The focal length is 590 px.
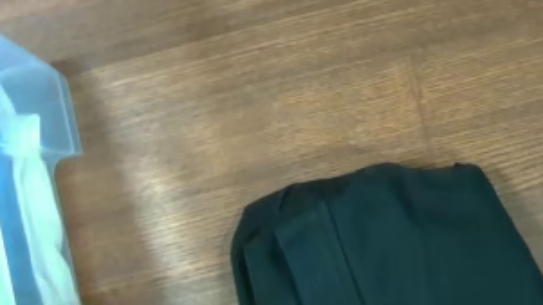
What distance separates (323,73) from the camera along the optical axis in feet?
1.249

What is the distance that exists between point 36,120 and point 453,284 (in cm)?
26.6

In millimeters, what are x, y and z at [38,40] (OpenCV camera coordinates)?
(-155, -77, 434)

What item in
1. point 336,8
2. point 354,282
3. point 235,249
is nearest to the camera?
point 354,282

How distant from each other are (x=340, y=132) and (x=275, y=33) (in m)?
0.080

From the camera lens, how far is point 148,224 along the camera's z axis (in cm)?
39.7

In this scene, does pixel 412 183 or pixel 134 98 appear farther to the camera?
pixel 134 98

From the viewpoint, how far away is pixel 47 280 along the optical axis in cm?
35.6

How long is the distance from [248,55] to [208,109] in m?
0.044

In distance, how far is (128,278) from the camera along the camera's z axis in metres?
0.396

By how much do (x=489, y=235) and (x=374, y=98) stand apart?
11.4 cm

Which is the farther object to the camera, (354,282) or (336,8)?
(336,8)

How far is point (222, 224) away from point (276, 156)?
55 mm

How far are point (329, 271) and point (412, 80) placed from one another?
0.134m

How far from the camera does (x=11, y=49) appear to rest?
0.374 metres

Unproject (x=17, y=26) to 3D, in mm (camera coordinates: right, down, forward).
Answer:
(-171, -87, 440)

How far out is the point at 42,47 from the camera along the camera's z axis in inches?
17.02

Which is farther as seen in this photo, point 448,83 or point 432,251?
point 448,83

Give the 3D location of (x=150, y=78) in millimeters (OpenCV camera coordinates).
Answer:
(-77, -49, 410)

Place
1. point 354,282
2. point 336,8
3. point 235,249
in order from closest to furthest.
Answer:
point 354,282 → point 235,249 → point 336,8

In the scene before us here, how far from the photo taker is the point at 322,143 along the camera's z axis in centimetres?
37.5

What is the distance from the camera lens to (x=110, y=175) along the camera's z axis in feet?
1.338

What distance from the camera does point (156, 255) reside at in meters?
0.393
